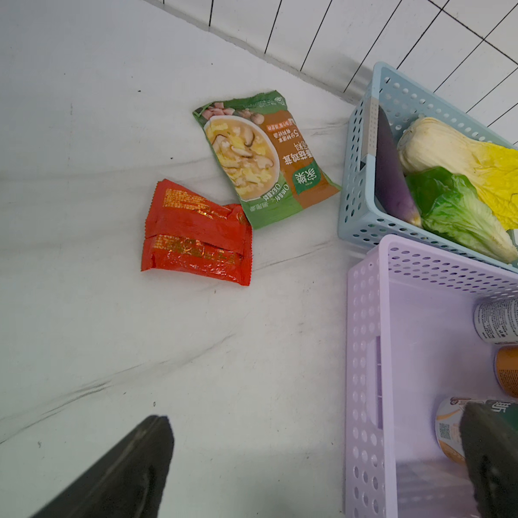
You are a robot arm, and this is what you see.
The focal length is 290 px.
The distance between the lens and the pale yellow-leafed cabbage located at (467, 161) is 0.385 m.
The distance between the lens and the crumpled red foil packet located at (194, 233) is 0.260 m.
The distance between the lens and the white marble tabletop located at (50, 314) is 0.223 m.
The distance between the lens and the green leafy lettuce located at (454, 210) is 0.330 m.
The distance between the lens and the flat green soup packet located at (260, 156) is 0.335 m.
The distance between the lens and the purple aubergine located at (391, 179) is 0.346 m.
